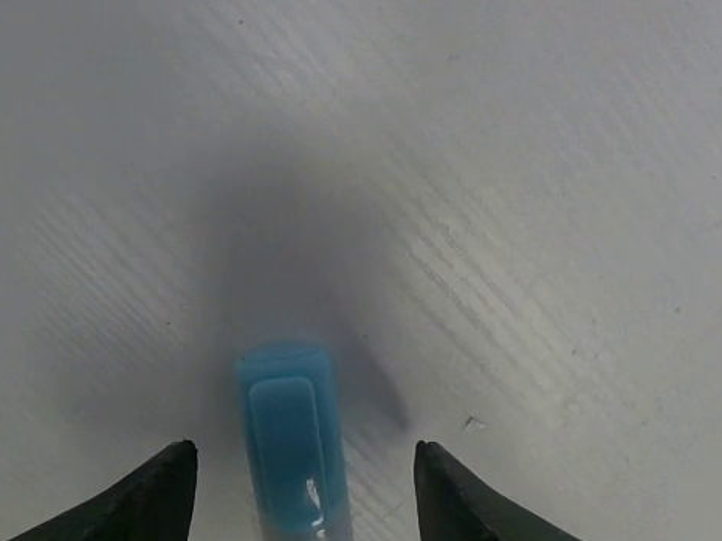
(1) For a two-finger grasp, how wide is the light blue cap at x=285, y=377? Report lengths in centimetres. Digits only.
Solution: 2
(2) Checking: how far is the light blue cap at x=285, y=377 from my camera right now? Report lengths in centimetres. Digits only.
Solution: 14
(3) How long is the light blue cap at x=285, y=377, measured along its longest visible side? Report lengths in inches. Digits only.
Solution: 2
